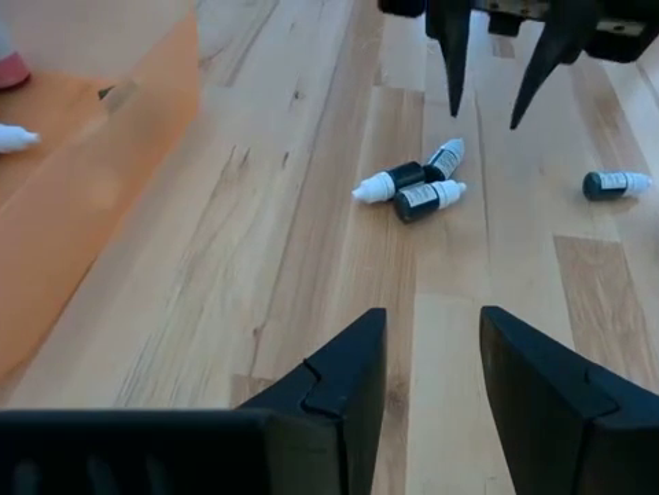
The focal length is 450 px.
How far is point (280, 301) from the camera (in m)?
0.236
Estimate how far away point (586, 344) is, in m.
0.239
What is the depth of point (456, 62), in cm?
27.8
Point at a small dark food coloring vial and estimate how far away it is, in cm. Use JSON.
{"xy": [608, 186], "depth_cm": 30.1}
